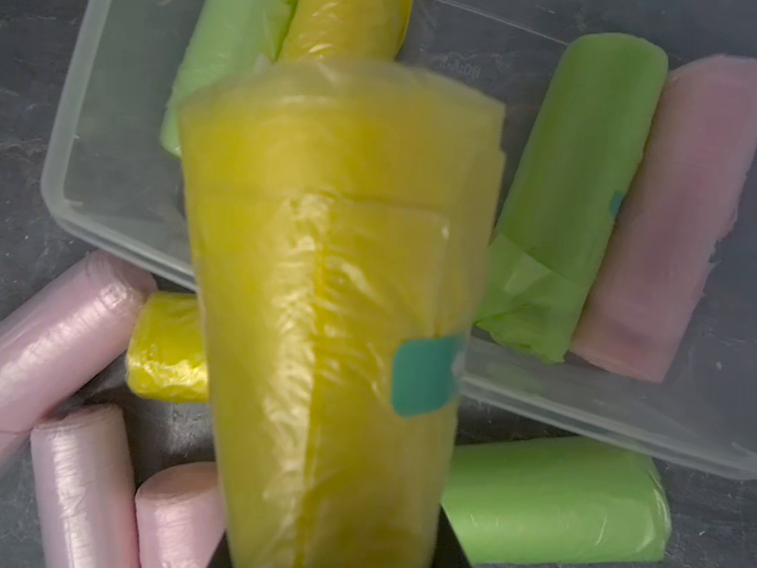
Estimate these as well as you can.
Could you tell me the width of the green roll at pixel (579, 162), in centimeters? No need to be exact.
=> 5 cm
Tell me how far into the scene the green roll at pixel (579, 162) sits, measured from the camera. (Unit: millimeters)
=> 213 mm
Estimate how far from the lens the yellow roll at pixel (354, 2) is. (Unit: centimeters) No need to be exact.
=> 21 cm
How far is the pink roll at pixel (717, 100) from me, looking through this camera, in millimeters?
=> 209 mm
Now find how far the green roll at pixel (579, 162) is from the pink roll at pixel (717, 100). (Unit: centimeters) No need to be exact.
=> 7 cm
